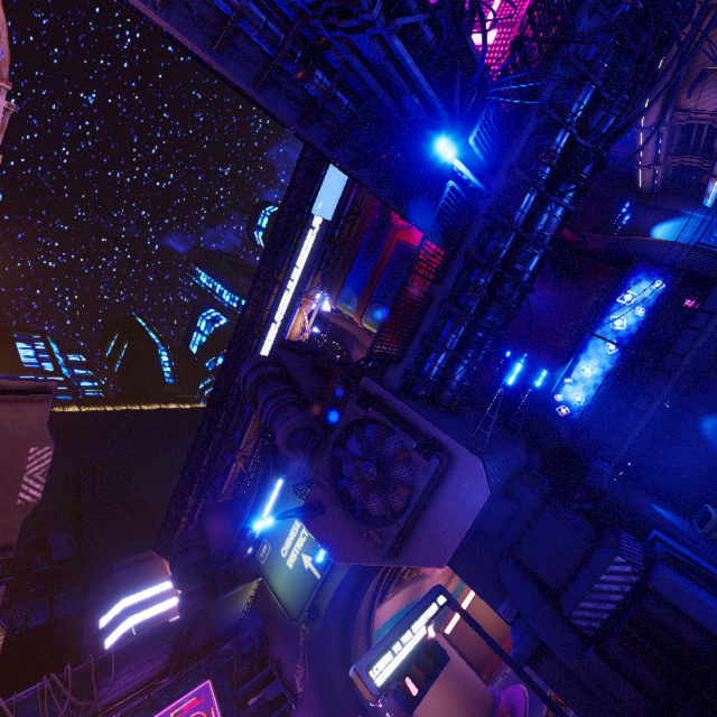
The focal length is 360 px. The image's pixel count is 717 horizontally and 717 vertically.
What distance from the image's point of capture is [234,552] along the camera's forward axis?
27375 mm

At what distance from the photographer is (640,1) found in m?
11.2

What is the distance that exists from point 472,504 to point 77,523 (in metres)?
83.5

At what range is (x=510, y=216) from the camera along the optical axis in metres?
12.6

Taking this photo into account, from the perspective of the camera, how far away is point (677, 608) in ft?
33.1

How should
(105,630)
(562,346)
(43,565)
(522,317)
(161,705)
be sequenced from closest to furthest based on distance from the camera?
1. (161,705)
2. (562,346)
3. (522,317)
4. (105,630)
5. (43,565)

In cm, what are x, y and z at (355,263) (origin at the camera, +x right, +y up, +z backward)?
(-33, 1131, -4281)

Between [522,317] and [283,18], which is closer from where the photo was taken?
[283,18]

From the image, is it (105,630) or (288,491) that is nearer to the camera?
(288,491)

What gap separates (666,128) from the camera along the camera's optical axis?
22.3m

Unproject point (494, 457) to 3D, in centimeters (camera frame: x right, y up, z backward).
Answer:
(480, -349, -1263)

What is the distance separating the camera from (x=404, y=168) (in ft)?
54.3

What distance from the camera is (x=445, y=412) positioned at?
14805 millimetres

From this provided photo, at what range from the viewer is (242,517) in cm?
2414

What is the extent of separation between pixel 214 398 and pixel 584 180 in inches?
1947

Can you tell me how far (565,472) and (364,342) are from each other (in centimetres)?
3720

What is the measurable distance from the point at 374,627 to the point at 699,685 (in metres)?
21.3

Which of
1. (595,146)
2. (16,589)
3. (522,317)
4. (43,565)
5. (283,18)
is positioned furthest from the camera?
(43,565)

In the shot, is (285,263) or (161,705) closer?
(161,705)

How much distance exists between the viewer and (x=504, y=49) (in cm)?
2416

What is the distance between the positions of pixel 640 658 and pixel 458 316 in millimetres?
11649

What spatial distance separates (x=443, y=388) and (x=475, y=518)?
5097 mm

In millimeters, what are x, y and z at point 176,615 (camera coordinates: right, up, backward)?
(-22820, -32229, -44938)
